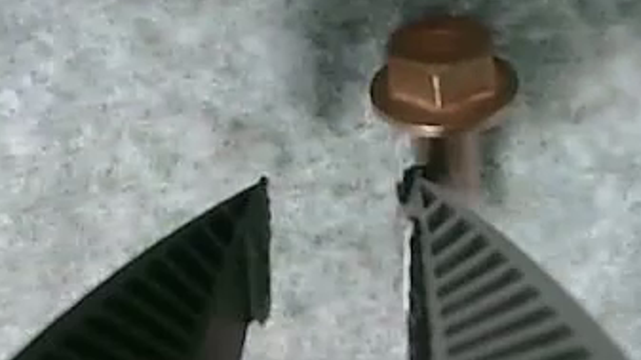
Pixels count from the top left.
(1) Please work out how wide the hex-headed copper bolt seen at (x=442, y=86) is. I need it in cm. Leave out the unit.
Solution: 1.8
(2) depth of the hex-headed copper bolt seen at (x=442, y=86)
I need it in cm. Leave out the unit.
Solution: 11.8
